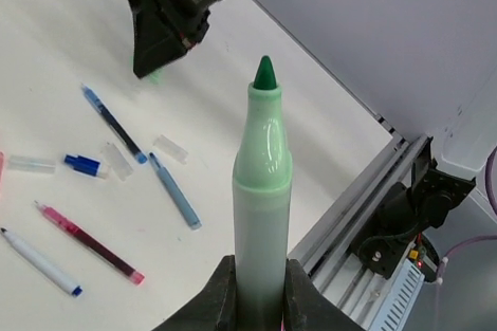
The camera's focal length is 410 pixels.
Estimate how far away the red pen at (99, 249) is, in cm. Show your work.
Actual span ≈ 12.4 cm
Edges: (35, 202), (142, 281)
Apparent span = √((142 − 35)² + (281 − 202)²) = 133 px
Depth = focal length × actual span ÷ apparent span = 410 × 12.4 ÷ 133 = 38.2 cm
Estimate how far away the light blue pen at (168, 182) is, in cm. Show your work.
Actual span ≈ 10.6 cm
Edges: (149, 153), (198, 228)
Apparent span = √((198 − 149)² + (228 − 153)²) = 90 px
Depth = focal length × actual span ÷ apparent span = 410 × 10.6 ÷ 90 = 48.3 cm
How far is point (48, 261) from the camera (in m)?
0.357
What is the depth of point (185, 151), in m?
0.506
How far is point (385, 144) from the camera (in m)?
0.754
